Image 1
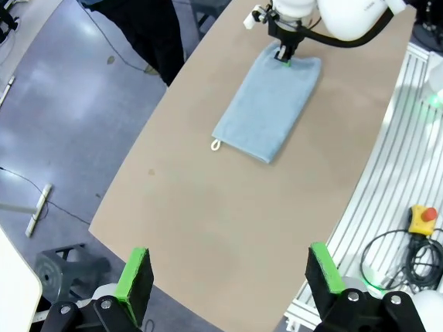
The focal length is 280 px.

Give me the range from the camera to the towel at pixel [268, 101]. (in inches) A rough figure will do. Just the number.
29
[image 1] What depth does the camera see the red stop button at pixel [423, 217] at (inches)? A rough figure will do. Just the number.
25
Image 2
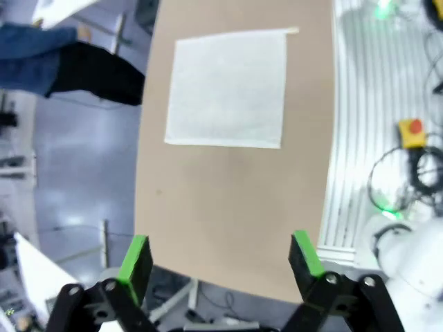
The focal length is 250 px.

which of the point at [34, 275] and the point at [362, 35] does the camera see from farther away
point at [34, 275]
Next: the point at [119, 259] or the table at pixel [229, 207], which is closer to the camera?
table at pixel [229, 207]
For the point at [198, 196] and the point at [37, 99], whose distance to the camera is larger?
point at [37, 99]
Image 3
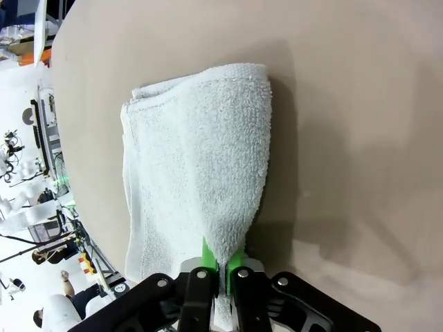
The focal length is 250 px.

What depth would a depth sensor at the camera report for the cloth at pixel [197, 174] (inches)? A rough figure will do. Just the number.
5
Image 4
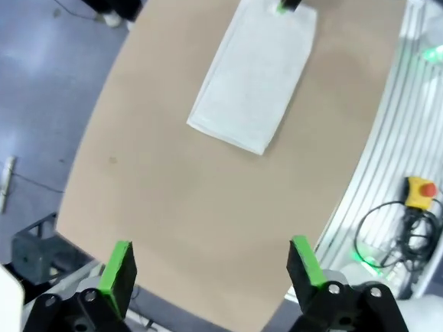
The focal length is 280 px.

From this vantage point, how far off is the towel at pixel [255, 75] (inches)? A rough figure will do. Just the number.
22
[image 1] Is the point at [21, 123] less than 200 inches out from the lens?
yes
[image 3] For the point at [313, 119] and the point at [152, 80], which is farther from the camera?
point at [152, 80]
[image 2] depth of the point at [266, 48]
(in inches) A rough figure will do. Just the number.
25
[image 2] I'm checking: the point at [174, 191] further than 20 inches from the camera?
yes
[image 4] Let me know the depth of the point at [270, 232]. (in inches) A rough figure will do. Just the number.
23
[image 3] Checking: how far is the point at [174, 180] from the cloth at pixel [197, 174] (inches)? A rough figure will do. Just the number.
2
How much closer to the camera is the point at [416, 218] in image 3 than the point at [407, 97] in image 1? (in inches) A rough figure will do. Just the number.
28
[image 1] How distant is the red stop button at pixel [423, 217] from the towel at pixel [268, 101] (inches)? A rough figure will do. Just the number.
22
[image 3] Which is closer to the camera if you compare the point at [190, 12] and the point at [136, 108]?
point at [190, 12]
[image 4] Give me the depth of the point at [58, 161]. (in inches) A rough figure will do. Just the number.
63
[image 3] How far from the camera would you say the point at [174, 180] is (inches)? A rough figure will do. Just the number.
7
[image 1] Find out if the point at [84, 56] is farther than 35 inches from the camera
yes
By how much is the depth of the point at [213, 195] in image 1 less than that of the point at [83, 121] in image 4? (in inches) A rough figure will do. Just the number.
33
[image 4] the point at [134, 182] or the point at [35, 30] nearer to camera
point at [134, 182]
